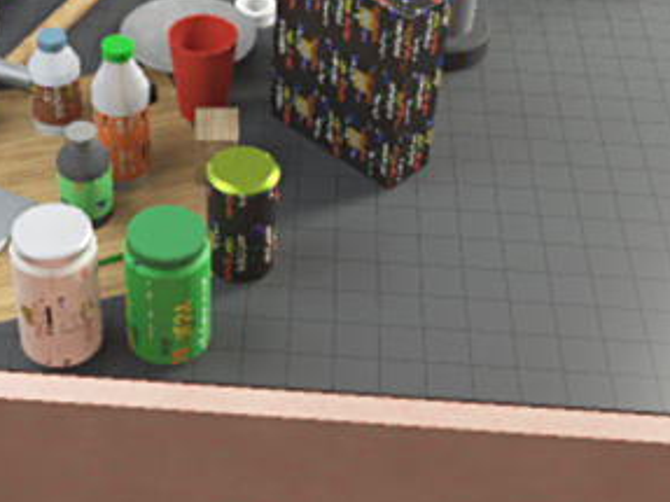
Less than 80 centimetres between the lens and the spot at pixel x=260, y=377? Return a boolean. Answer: False
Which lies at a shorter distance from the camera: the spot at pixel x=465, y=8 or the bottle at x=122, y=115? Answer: The bottle at x=122, y=115.
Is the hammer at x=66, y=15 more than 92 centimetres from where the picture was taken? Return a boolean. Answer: True
